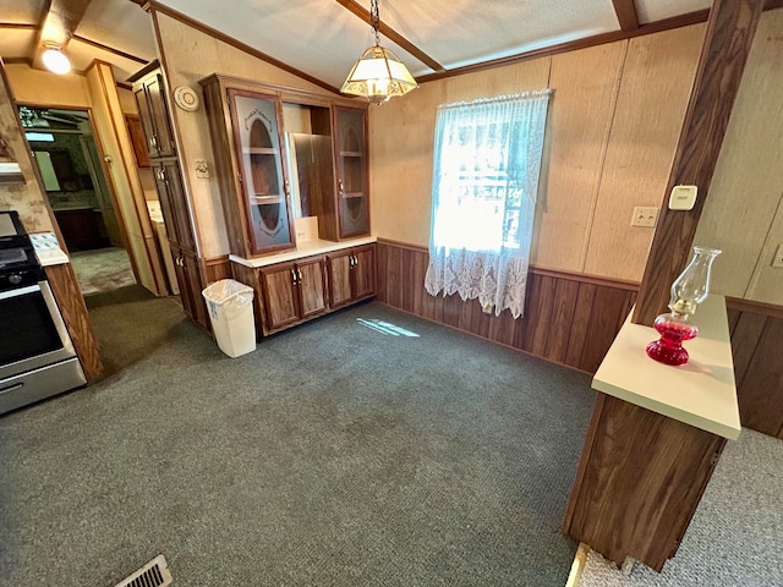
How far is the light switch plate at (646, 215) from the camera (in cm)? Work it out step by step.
Edge pixels: (631, 217), (657, 217)
Physical size: about 15.7 cm
Size in the image = 657 - 631 = 26 px
Focal length: about 330 px
Distance = focal length * physical size / size in the image = 330 * 15.7 / 26 = 199.3 cm
